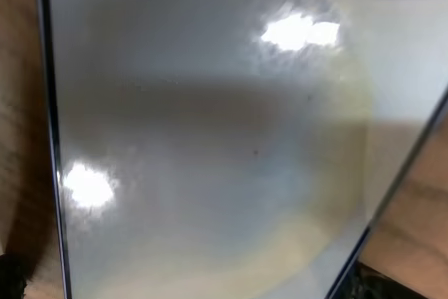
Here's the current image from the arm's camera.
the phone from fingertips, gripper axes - Right: 0.02m, then up: 0.05m, then back: 0.00m
